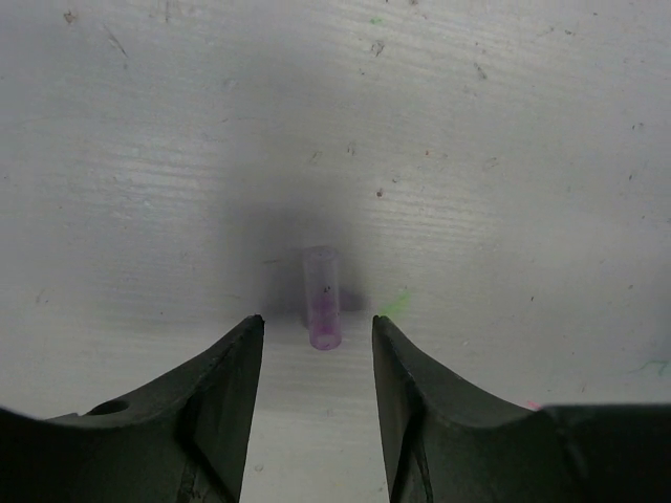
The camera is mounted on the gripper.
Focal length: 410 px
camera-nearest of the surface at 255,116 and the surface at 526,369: The surface at 255,116
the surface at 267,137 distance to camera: 13 cm
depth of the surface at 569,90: 13 cm
